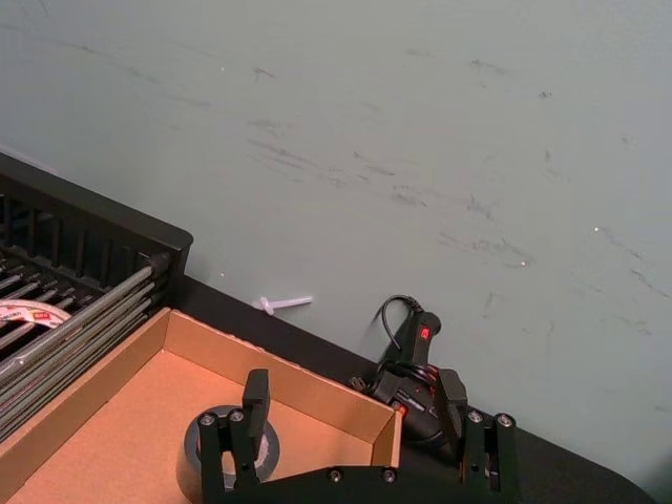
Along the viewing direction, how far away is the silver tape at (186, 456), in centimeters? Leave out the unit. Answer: 24.7
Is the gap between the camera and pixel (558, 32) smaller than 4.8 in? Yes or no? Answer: No
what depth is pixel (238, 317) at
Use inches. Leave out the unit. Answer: 16.2
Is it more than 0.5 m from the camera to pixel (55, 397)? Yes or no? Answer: No
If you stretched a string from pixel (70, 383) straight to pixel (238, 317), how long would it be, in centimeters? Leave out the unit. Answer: 17.4
